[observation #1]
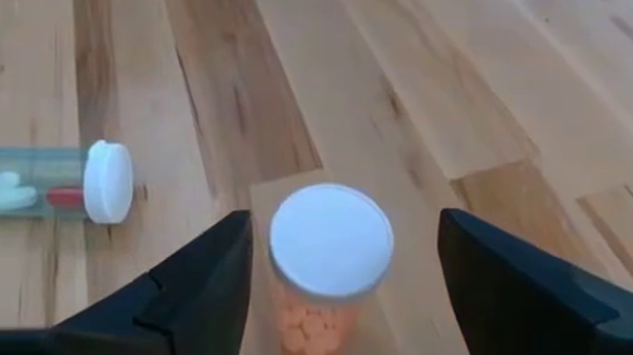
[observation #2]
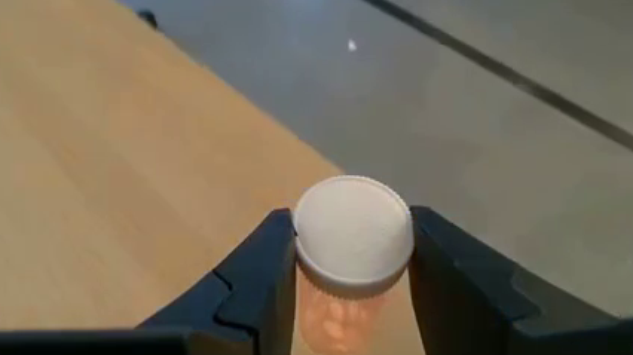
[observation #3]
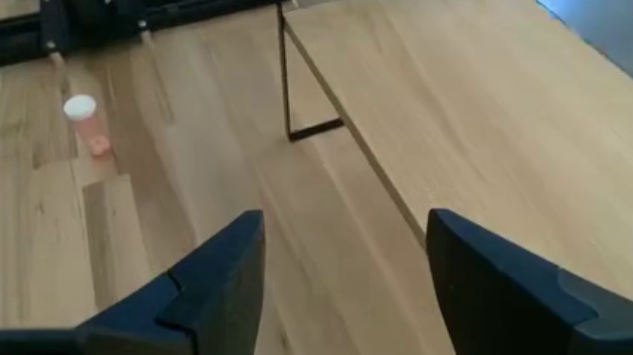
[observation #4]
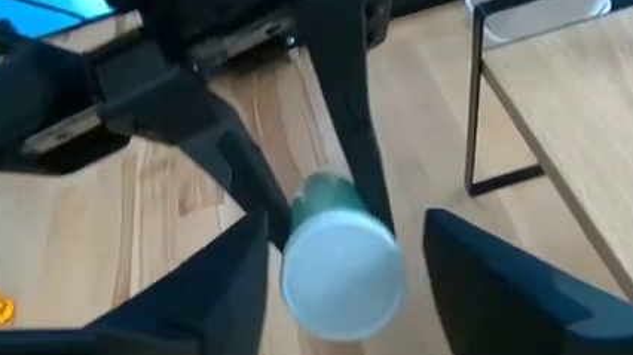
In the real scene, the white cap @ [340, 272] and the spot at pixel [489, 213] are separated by 305 mm, point to point.
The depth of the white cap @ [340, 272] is 106 mm.
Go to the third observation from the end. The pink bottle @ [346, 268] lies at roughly 93 mm from the camera.
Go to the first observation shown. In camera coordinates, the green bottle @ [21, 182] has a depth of 166 mm.
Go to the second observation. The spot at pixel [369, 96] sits 1606 mm from the camera.
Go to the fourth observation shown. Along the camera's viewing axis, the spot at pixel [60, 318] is 401 mm out.
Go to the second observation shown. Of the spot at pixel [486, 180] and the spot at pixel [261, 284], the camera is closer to the spot at pixel [261, 284].
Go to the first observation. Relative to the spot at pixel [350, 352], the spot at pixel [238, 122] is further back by 47 mm.
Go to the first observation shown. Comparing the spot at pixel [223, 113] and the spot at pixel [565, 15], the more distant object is the spot at pixel [565, 15].
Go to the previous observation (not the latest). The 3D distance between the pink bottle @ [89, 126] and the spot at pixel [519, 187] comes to 376 mm.
